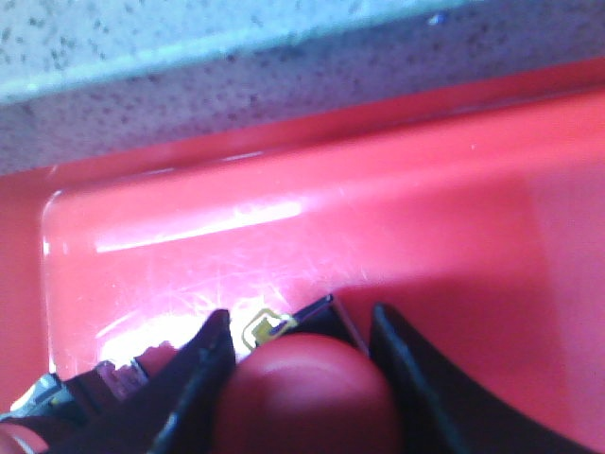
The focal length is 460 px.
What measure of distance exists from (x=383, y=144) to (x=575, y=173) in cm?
6.4

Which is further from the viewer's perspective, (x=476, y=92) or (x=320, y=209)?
(x=320, y=209)

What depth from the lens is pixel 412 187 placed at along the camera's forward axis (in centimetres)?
16.4

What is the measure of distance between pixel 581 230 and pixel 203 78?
0.13m

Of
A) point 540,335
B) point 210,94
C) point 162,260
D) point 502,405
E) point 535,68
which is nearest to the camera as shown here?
point 502,405

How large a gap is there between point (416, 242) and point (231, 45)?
0.10m

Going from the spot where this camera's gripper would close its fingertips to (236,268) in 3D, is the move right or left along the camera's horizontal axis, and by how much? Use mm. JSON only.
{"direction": "left", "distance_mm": 26}

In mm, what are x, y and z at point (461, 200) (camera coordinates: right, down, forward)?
(54, -6, 161)

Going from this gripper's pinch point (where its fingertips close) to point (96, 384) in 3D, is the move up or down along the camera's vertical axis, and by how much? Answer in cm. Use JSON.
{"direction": "down", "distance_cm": 2.0}

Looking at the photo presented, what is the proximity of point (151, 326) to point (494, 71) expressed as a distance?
0.471 feet

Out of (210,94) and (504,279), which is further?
(504,279)

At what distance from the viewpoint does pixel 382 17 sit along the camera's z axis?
0.09 m

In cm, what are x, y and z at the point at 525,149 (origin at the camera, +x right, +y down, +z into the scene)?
(7.5, -2.3, 15.9)

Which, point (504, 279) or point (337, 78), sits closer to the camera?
point (337, 78)

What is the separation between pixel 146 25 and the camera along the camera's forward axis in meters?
0.09

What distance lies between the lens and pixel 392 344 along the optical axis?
92mm

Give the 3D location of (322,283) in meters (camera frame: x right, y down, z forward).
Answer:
(0.006, 0.024, 0.165)

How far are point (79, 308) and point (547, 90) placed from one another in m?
0.18

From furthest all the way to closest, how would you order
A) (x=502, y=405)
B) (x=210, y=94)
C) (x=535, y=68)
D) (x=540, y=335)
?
(x=540, y=335) > (x=535, y=68) > (x=210, y=94) > (x=502, y=405)

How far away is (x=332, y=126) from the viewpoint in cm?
15.4

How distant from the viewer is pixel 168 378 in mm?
82

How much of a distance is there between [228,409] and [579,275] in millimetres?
124

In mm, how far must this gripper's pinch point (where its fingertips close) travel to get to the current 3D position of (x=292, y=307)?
50

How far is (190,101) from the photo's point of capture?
4.44 inches

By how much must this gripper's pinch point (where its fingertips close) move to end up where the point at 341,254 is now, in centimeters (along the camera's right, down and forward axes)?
(1.2, -1.8, 4.8)

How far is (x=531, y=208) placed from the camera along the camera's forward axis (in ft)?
0.52

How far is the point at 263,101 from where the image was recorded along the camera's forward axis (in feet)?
0.40
